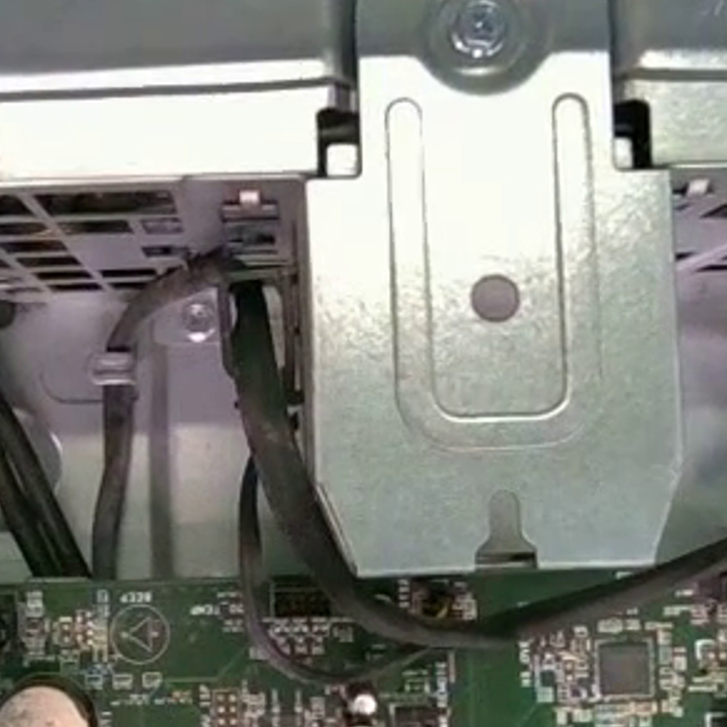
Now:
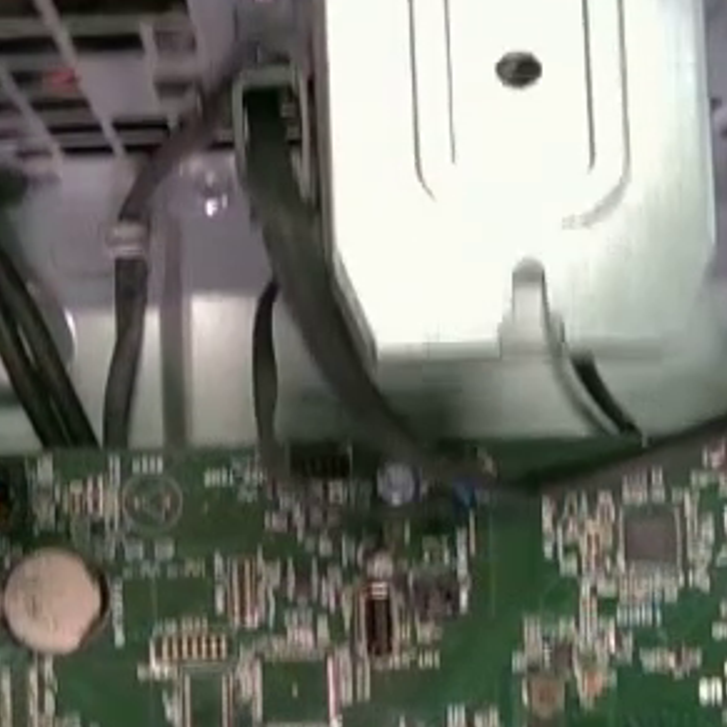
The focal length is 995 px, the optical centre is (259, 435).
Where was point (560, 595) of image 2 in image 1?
[537, 725]
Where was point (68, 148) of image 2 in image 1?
[57, 286]
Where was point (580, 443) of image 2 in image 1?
[557, 578]
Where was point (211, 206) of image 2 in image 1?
[197, 336]
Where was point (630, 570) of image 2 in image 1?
[605, 699]
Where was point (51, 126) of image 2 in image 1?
[40, 273]
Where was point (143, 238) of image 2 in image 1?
[130, 367]
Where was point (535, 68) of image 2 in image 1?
[511, 297]
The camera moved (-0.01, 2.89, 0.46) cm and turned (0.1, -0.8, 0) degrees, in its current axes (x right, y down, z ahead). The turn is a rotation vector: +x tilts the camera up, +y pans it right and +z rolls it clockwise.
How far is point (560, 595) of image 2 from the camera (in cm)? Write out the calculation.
Same point in image 1: (537, 725)
Lens distortion: small
Corrected for the turn = (537, 725) rotated by (-0.1, 0.8, 0) degrees = (552, 728)
Disparity in y = 728 - 595 = 133 px
Pixels from centre = 728 - 435 = 293 px
Depth = (focal length * move down - pixels from centre * move ahead) / disparity = (995 * 2.89 - 293 * 0.46) / 133 = (2875.55 - 134.78) / 133 = 2740.77 / 133 = 20.6 cm
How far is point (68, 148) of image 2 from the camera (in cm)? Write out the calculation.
Same point in image 1: (57, 286)
Lens distortion: small
Corrected for the turn = (57, 286) rotated by (-0.1, 0.8, 0) degrees = (71, 288)
Disparity in y = 288 - 148 = 140 px
Pixels from centre = 288 - 435 = -147 px
Depth = (focal length * move down - pixels from centre * move ahead) / disparity = (995 * 2.89 - (-147) * 0.46) / 140 = (2875.55 - (-67.62)) / 140 = 2943.17 / 140 = 21.0 cm
